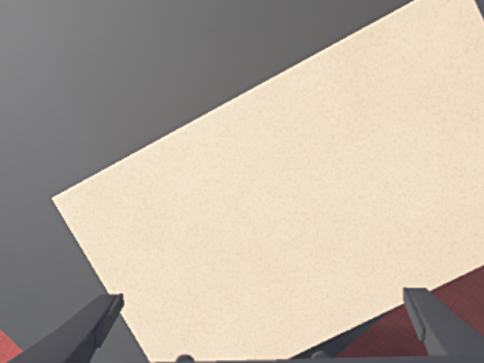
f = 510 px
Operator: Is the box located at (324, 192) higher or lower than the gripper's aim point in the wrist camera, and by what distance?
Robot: Up 0.016 m.
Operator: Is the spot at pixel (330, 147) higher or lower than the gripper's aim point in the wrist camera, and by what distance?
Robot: Up 0.037 m.
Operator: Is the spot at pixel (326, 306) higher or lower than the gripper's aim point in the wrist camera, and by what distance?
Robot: Down 0.040 m.
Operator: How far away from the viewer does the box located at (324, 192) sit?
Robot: Around 0.239 m.
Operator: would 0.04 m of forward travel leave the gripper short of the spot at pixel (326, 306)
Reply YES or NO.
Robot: YES.
